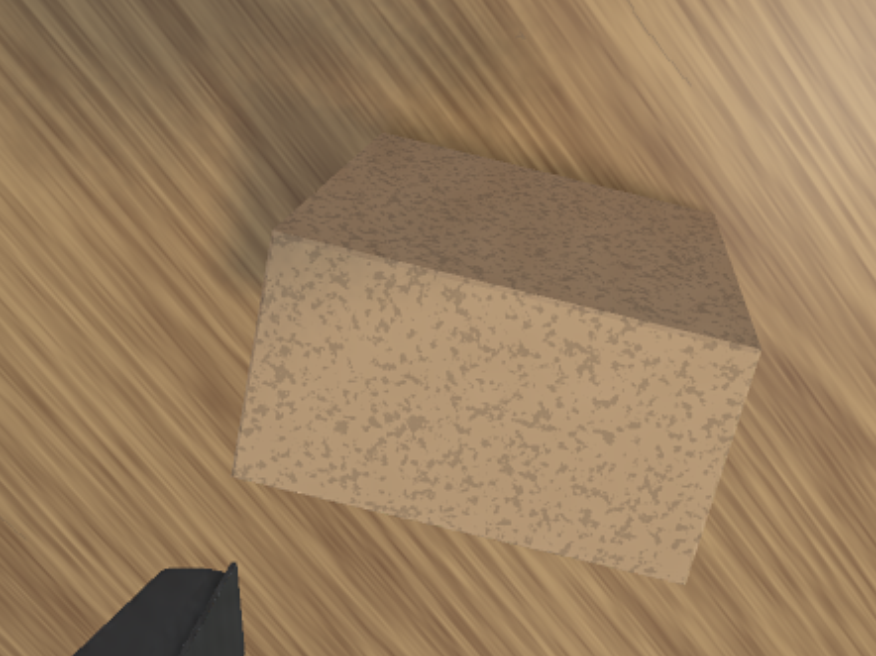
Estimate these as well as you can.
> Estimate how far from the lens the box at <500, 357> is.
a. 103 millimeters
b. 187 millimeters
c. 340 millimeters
b
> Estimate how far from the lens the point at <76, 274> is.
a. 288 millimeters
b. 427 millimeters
a
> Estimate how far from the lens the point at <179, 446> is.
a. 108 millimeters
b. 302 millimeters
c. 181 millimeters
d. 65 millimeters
b
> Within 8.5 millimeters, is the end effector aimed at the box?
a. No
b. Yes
a
